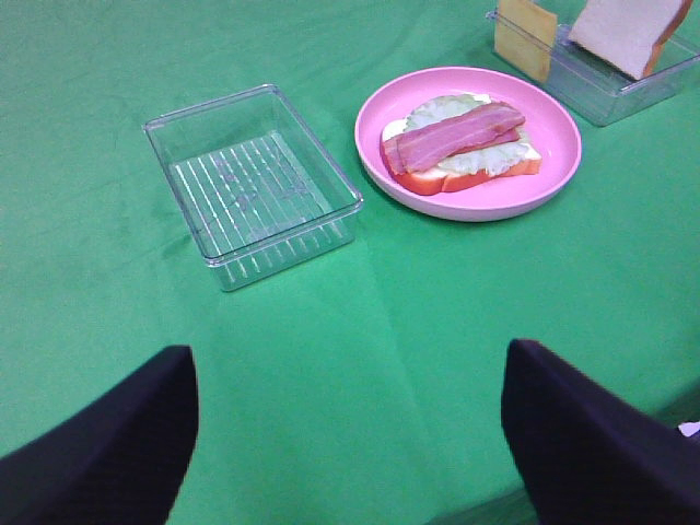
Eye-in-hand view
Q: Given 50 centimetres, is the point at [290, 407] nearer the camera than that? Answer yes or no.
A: Yes
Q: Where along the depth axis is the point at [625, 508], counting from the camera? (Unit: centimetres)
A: That's 7.4 centimetres.
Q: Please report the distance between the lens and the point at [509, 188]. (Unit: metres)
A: Approximately 0.501 metres.
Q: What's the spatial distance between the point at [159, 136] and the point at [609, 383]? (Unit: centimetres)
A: I get 42.9 centimetres.
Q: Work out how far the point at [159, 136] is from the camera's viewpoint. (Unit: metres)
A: Looks like 0.507 metres.
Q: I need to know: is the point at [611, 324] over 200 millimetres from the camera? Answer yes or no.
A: Yes
